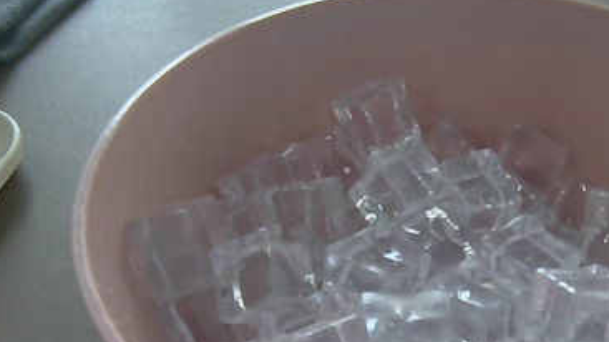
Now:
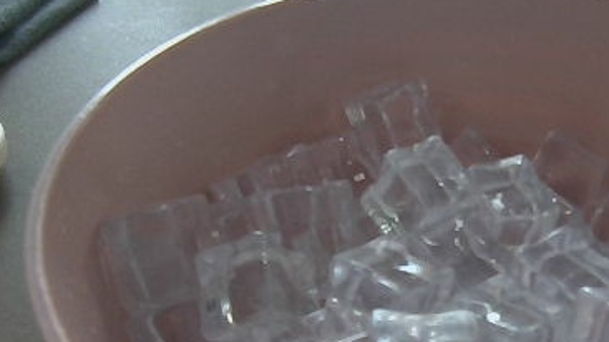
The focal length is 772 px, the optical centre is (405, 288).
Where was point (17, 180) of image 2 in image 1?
[33, 175]
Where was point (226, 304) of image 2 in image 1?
[237, 291]
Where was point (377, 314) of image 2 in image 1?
[366, 297]
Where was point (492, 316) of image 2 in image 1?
[462, 294]
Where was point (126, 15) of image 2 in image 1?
[122, 8]
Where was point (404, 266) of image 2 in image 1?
[387, 253]
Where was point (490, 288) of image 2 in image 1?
[462, 269]
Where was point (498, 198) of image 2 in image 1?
[469, 189]
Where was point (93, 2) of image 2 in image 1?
out of view
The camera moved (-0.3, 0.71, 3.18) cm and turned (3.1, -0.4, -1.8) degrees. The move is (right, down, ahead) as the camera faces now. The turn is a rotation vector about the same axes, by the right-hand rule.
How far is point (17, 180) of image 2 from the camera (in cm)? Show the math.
Same point in image 1: (33, 175)
Lens distortion: small
With the camera's turn undone = (33, 175) rotated by (-3.1, 0.4, 1.8) degrees = (45, 206)
Shift in x = 45 − 17 = 28 px
Pixels from centre = 45 − 405 = -360 px
Depth = (focal length × move right − pixels from centre × move ahead) ÷ shift = (772 × (-0.3) − (-360) × 3.18) ÷ 28 = (-231.6 − (-1144.8)) ÷ 28 = 913.2 ÷ 28 = 32.6 cm
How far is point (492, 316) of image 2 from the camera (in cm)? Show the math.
Same point in image 1: (462, 294)
Lens distortion: small
With the camera's turn undone = (462, 294) rotated by (-3.1, 0.4, 1.8) degrees = (467, 338)
Shift in x = 467 − 492 = -25 px
Pixels from centre = 467 − 405 = 62 px
Depth = (focal length × move right − pixels from centre × move ahead) ÷ shift = (772 × (-0.3) − 62 × 3.18) ÷ (-25) = (-231.6 − 197.16) ÷ (-25) = -428.76 ÷ (-25) = 17.2 cm
